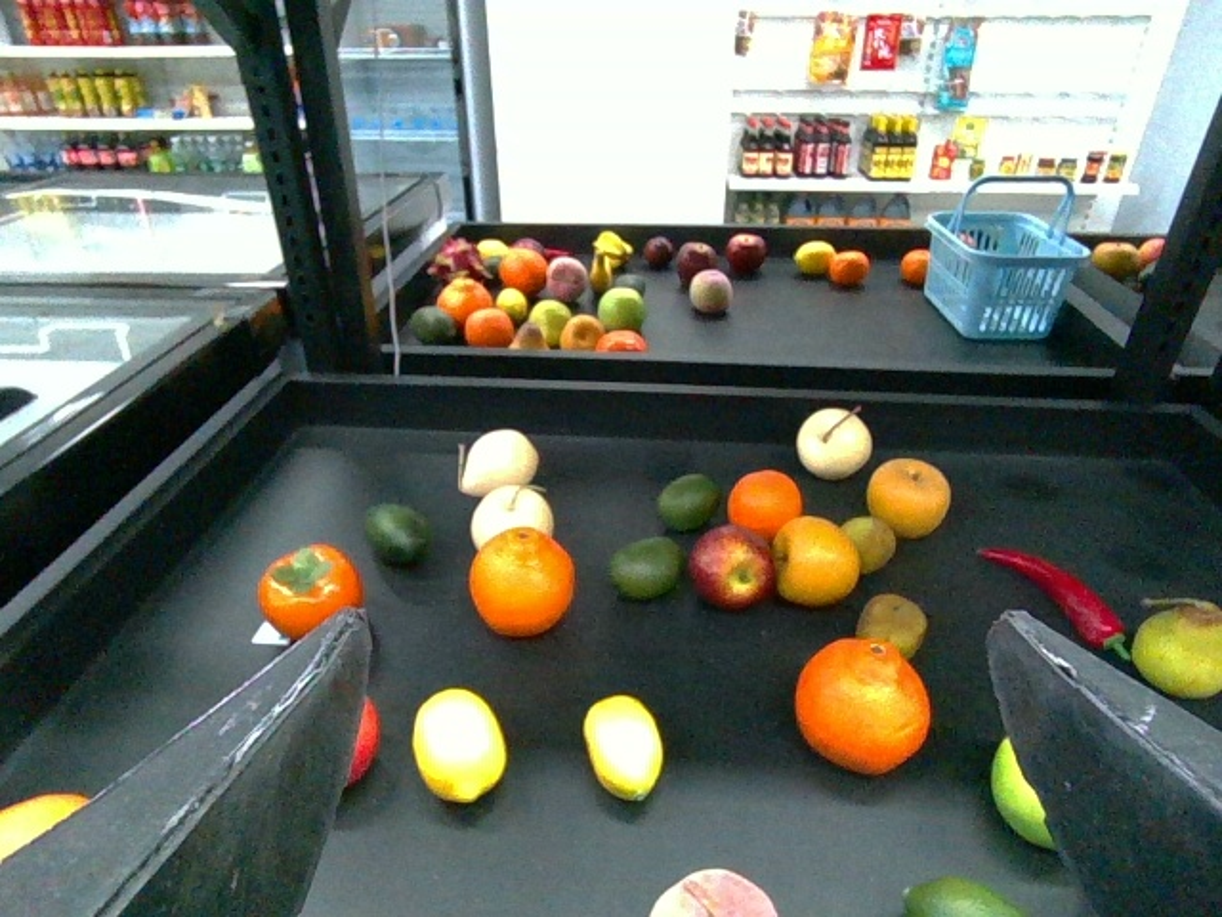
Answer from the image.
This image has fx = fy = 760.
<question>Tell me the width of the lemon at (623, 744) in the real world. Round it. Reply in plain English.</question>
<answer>Something like 6 cm.</answer>
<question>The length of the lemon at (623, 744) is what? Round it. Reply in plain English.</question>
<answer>Estimated 8 cm.</answer>
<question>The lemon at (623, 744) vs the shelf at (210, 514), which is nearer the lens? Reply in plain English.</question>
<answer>The lemon.</answer>
